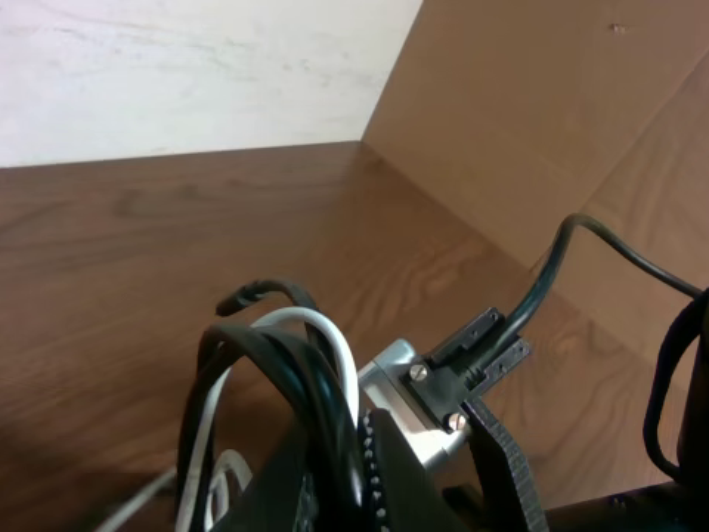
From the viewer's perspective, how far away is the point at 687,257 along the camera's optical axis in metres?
0.685

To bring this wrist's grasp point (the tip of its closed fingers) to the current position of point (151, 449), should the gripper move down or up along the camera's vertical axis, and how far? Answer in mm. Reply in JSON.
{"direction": "down", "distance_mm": 91}

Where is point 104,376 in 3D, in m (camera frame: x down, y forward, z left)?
(0.081, 0.346, 0.184)

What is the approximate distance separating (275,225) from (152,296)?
206mm

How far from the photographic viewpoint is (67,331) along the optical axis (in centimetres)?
35.9

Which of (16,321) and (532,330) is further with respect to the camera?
(532,330)

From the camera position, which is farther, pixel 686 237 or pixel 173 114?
pixel 686 237

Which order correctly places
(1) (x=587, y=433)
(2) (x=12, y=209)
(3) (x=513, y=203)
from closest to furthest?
(2) (x=12, y=209), (1) (x=587, y=433), (3) (x=513, y=203)

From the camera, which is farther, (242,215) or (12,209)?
(242,215)

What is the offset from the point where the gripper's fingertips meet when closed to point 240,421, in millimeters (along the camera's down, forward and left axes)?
(87, 273, 85)

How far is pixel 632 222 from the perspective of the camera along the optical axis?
71.4 cm

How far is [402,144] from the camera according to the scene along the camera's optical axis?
2.962 feet

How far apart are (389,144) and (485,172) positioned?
19.8 cm

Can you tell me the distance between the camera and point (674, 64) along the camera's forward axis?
2.083ft

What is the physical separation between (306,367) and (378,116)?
2.913ft

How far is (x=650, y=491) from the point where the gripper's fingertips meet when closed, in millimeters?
142

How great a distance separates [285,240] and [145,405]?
11.12 inches

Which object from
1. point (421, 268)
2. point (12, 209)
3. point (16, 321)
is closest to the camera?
point (16, 321)

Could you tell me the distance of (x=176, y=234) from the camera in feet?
1.643

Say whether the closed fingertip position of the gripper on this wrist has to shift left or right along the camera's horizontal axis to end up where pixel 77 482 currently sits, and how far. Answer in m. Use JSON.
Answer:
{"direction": "left", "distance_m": 0.166}

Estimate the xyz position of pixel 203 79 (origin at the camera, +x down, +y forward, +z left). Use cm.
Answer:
(-22.7, 57.6, 18.4)

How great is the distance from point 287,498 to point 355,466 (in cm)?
1.9

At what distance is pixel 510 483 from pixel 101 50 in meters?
0.515

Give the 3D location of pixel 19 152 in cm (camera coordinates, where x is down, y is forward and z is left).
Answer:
(-11.3, 46.5, 33.3)

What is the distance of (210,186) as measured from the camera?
59.9 cm

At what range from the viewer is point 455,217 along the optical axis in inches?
34.42

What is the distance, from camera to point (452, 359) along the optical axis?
15.4 cm
